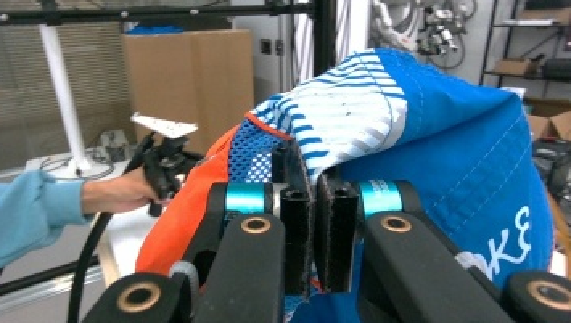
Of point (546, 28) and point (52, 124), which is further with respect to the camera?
point (546, 28)

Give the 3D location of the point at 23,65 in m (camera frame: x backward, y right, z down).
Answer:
(-2.335, -1.847, -0.680)

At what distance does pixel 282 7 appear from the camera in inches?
56.28

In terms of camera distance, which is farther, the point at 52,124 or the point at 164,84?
the point at 52,124

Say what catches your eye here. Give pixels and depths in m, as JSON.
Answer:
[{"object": "cardboard box", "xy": [187, 84], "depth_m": 2.036}]

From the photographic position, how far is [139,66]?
1.867m

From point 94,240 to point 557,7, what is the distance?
3.379 meters

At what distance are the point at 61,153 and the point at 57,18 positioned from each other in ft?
6.179

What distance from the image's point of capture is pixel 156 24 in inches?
79.15

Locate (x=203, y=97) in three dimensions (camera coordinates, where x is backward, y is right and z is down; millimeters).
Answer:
(-2114, -505, -395)

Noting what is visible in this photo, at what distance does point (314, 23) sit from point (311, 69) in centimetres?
21.5

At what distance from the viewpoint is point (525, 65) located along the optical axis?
275.7cm

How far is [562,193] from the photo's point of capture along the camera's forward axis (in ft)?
5.939

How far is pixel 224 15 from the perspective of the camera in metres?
1.323

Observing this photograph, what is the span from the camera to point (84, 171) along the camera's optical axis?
2105 mm

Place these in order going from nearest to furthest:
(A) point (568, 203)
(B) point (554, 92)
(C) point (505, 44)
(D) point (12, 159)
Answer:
(A) point (568, 203), (D) point (12, 159), (B) point (554, 92), (C) point (505, 44)

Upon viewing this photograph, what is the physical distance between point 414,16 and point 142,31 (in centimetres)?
220.0

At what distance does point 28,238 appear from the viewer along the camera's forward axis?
19.46 inches
